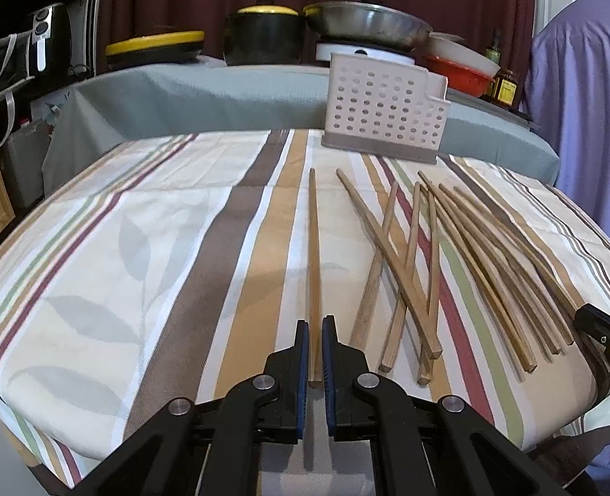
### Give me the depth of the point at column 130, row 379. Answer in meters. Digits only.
0.103

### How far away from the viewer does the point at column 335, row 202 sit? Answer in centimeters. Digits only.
24.7

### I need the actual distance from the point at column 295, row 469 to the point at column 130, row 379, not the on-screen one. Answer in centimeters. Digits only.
8.9

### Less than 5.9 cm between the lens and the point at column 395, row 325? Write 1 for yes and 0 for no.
0

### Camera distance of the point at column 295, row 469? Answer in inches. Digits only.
3.2

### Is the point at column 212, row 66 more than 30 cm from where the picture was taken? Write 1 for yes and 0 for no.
1

